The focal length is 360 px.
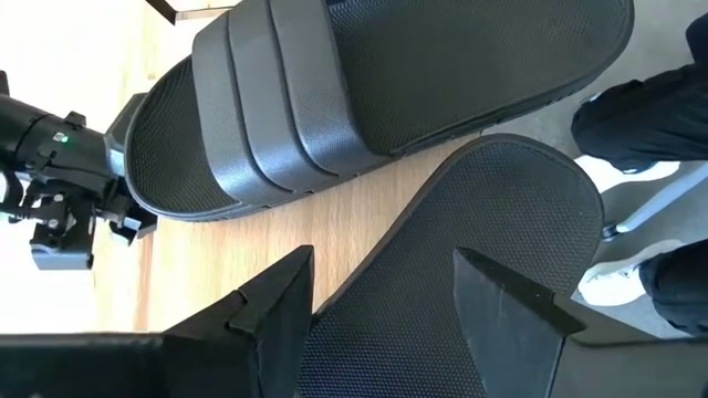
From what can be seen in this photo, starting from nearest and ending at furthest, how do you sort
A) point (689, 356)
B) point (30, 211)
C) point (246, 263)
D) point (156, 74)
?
point (689, 356)
point (30, 211)
point (246, 263)
point (156, 74)

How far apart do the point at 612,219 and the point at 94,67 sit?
1195mm

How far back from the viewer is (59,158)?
0.860ft

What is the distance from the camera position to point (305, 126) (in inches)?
5.65

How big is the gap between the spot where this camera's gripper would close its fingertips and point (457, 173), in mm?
81

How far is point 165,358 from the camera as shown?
3.5 cm

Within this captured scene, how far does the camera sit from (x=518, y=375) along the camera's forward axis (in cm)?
7.2

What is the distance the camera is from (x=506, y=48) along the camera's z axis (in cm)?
17.2

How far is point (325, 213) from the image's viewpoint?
0.358 m

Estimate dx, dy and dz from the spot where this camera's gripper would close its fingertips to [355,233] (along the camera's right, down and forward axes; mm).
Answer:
(-11, 12, 241)

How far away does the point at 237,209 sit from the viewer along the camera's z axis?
0.654ft

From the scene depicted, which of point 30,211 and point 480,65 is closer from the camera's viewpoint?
point 480,65

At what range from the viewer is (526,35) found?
17.2cm

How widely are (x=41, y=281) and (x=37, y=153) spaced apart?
220 mm

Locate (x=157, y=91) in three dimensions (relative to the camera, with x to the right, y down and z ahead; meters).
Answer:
(-0.114, -0.064, 0.204)

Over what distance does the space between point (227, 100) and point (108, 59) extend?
38.1 centimetres

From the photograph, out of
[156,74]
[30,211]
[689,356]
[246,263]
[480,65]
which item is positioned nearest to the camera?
[689,356]

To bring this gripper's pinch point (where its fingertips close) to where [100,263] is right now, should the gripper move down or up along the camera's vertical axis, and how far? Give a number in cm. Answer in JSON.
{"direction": "down", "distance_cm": 4.8}

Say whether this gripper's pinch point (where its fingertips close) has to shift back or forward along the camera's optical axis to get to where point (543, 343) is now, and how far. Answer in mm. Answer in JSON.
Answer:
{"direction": "back", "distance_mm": 46}

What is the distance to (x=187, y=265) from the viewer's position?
1.219 feet

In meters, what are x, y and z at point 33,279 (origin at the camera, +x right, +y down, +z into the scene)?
(-0.360, 0.086, 0.396)

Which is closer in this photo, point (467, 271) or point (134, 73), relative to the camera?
point (467, 271)

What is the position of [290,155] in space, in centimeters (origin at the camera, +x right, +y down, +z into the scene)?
(-2.7, -2.0, 14.9)

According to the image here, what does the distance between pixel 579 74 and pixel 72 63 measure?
1.750 feet

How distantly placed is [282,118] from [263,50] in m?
0.032

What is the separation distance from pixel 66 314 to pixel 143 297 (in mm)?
92

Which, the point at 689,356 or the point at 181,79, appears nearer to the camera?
the point at 689,356
